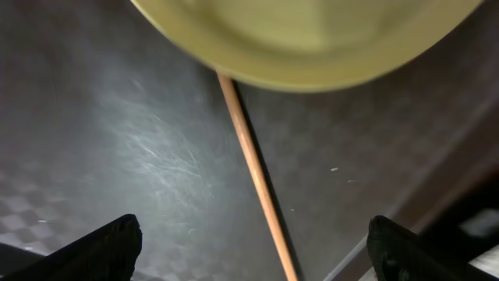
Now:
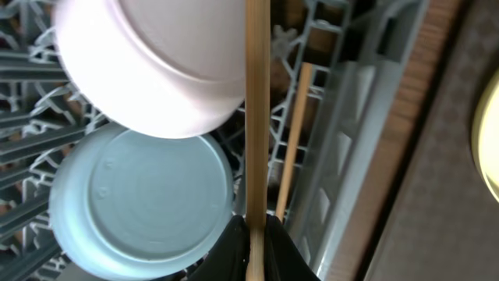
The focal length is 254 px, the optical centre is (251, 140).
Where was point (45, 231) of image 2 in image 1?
out of view
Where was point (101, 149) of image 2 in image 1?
out of view
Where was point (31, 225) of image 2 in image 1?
out of view
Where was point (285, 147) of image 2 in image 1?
out of view
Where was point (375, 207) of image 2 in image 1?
out of view
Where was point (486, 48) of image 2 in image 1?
out of view
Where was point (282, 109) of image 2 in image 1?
out of view
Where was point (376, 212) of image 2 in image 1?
out of view
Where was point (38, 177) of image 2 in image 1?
out of view
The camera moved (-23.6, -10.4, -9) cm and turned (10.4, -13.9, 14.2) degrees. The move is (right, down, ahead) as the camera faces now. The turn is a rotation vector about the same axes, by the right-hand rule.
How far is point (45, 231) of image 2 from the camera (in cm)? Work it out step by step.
Match in image 1: out of view, so can't triangulate
Depth ≈ 26.5 cm
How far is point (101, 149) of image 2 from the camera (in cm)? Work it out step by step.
Match in image 1: out of view, so can't triangulate
Depth ≈ 13.8 cm
